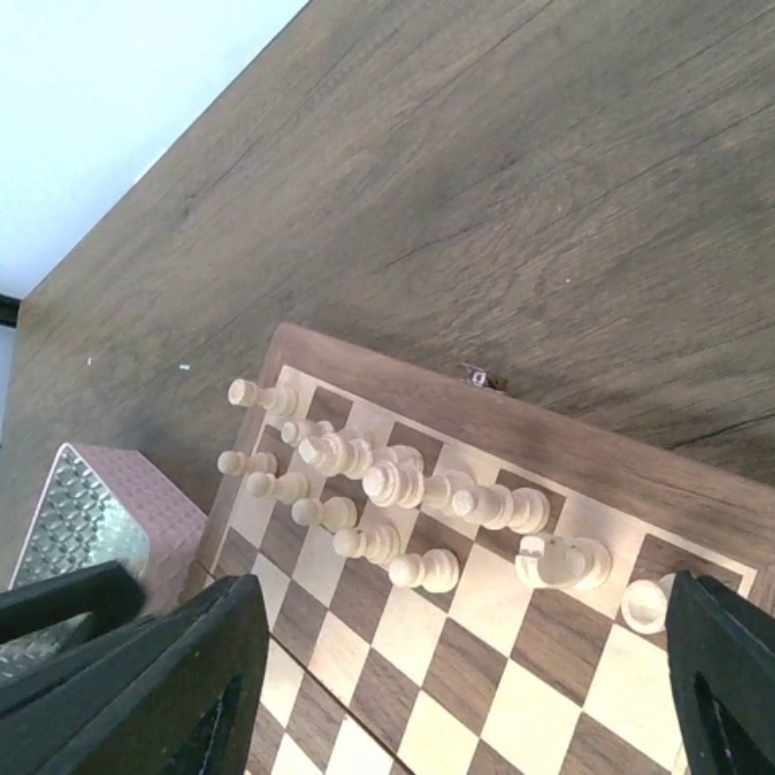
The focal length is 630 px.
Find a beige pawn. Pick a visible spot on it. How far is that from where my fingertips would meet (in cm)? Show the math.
Where the fingertips would meet: at (465, 614), depth ≈ 9.5 cm
Beige pawn: at (431, 572), depth ≈ 23.7 cm
Ahead = object depth - fingertip depth = 23.7 - 9.5 = 14.2 cm
Right of the fingertips ≈ -1.0 cm
Down from the fingertips ≈ 3.5 cm
Straight-line distance = √(ahead² + right² + down²) = √(14.2² + (-1.0)² + 3.5²) = 14.7 cm
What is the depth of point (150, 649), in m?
0.068
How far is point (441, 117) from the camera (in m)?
0.344
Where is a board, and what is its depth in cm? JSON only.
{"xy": [496, 674], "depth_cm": 22.1}
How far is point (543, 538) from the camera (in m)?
0.184
